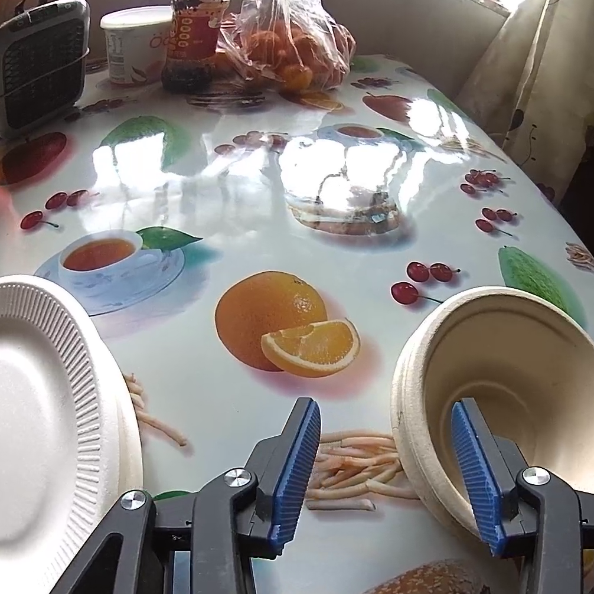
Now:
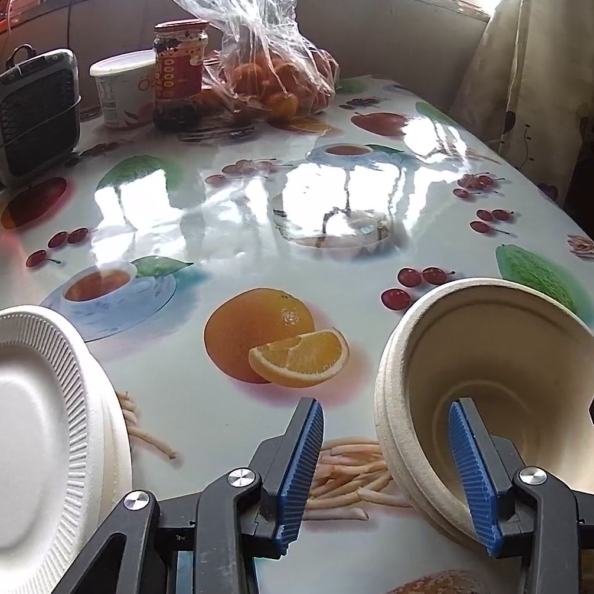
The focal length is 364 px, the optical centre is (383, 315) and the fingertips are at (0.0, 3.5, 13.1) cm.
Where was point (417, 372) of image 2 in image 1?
[433, 372]
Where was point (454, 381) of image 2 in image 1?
[462, 382]
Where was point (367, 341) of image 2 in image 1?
[377, 333]
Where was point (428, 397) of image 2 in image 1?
[438, 395]
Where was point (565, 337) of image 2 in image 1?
[569, 347]
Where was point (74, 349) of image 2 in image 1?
[80, 329]
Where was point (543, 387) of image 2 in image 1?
[542, 390]
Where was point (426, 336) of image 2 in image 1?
[444, 339]
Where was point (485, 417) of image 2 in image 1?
[487, 418]
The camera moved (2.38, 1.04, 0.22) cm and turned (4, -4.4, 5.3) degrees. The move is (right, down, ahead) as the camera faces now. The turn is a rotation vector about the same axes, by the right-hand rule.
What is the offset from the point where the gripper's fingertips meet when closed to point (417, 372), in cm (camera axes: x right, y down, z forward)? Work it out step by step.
In image 1: (433, 372)
Lens distortion: small
Without the rotation = (433, 372) rotated by (-4, 4.4, -5.3) degrees = (469, 393)
Disparity in x = 469 - 417 = 52 px
Pixels from centre = 469 - 383 = 86 px
Depth = (focal length × move right - pixels from centre × move ahead) / disparity = (364 × 2.38 - 86 × 0.22) / 52 = (866.32 - 18.92) / 52 = 847.4 / 52 = 16.3 cm
Right of the camera = (x - centre x) × depth / focal length = (417 - 383) × 16.3 / 364 = 1.5 cm
Down from the camera = (y - centre y) × depth / focal length = (372 - 315) × 16.3 / 364 = 2.6 cm
From the fingertips = (right, down, depth) - fingertips = (1.5, 2.6, 16.3) - (0.0, 3.5, 13.1) = (1.5, -0.9, 3.2) cm
If I closed now, would that point be between the fingertips? no
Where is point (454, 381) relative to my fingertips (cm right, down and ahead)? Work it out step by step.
In image 1: (462, 382)
Lens distortion: small
Without the rotation = (462, 382) rotated by (-4, 4.4, -5.3) degrees = (501, 401)
Disparity in x = 501 - 454 = 47 px
Pixels from centre = 501 - 383 = 118 px
Depth = (focal length × move right - pixels from centre × move ahead) / disparity = (364 × 2.38 - 118 × 0.22) / 47 = (866.32 - 25.96) / 47 = 840.36 / 47 = 17.9 cm
Right of the camera ≈ 3.6 cm
Down from the camera ≈ 3.4 cm
From the fingertips = (right, down, depth) - fingertips = (3.6, 3.4, 17.9) - (0.0, 3.5, 13.1) = (3.6, -0.1, 4.8) cm
If I closed now, would that point be between the fingertips? no
